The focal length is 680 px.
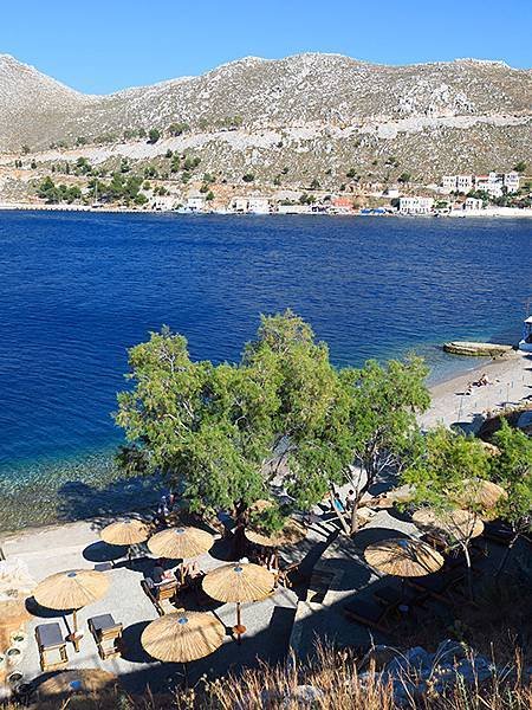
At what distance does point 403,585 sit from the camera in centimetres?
1598

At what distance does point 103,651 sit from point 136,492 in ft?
36.9

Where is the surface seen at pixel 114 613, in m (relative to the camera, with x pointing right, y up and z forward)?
(-3.72, -6.32, 16.62)

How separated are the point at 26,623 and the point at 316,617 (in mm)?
6902

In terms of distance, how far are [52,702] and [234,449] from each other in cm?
699

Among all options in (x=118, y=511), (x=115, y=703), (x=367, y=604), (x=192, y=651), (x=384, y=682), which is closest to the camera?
(x=384, y=682)

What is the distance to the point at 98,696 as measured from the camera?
38.2 ft

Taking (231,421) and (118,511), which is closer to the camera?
(231,421)

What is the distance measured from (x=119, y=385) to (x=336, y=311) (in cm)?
2911

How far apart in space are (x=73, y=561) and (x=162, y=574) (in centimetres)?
340

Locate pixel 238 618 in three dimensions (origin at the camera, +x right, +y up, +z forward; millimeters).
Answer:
(-627, -5935, 15320)

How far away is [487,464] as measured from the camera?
1538 cm

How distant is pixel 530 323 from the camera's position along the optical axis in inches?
1918

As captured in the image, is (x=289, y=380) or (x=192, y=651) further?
(x=289, y=380)

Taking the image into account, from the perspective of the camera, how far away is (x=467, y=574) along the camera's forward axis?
1596cm

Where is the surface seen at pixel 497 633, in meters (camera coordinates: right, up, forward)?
(4.29, -5.17, 12.60)

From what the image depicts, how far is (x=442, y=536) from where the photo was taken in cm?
1733

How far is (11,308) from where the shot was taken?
6259 centimetres

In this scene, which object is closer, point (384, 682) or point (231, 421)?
point (384, 682)

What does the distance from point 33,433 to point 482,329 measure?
127 ft

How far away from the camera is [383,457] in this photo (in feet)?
66.3

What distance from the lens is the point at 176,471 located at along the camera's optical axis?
18000 millimetres

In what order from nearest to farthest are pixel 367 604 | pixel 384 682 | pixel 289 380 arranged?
pixel 384 682 → pixel 367 604 → pixel 289 380
